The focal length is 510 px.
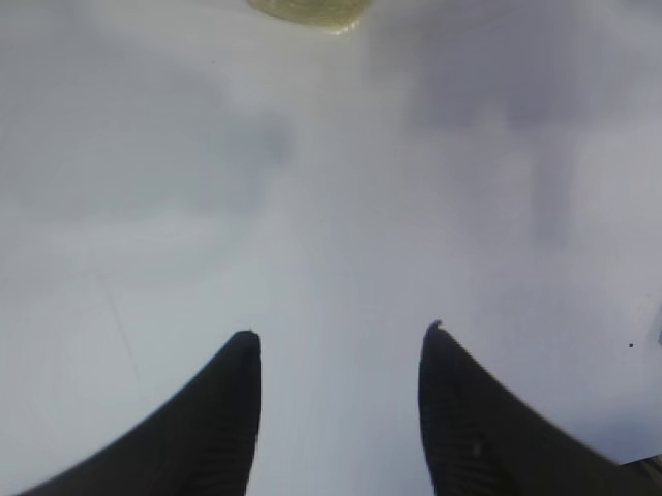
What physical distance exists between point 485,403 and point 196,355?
195 mm

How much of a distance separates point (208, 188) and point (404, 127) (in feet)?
0.322

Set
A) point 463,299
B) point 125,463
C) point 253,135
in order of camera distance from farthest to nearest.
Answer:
point 463,299 > point 253,135 > point 125,463

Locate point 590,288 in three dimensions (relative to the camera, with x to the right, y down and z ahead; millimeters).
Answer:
(135, 30, 268)

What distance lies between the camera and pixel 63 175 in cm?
23.4

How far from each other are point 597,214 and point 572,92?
0.206ft

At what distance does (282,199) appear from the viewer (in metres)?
0.245

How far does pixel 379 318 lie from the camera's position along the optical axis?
259mm

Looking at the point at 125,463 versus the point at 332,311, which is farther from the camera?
the point at 332,311

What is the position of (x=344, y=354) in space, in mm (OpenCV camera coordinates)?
(7, 63, 261)

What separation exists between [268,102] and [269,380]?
0.452ft

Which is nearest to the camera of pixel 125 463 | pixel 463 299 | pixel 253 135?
pixel 125 463

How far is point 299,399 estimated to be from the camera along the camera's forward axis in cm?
26.2

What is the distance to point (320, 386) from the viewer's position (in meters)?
0.262

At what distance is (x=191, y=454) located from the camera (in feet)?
0.234

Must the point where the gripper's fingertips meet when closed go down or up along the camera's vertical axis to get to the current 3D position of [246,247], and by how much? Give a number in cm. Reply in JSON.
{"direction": "up", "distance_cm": 2.4}

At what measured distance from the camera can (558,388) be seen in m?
0.275

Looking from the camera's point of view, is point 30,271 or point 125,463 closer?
point 125,463

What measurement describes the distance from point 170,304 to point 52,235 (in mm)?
62

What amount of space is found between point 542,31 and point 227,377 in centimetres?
22.7

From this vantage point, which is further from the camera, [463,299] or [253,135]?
[463,299]

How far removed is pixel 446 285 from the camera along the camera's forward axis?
260 millimetres

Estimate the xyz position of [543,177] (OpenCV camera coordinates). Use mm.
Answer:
(106, -27, 256)

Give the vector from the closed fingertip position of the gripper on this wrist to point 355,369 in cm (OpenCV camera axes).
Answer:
(1.0, 3.9, 14.2)

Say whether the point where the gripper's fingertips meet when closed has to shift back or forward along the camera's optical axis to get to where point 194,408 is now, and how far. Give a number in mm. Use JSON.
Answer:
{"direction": "back", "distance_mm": 36}

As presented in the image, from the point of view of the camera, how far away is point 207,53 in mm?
231

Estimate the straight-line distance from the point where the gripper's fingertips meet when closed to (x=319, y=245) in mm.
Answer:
132
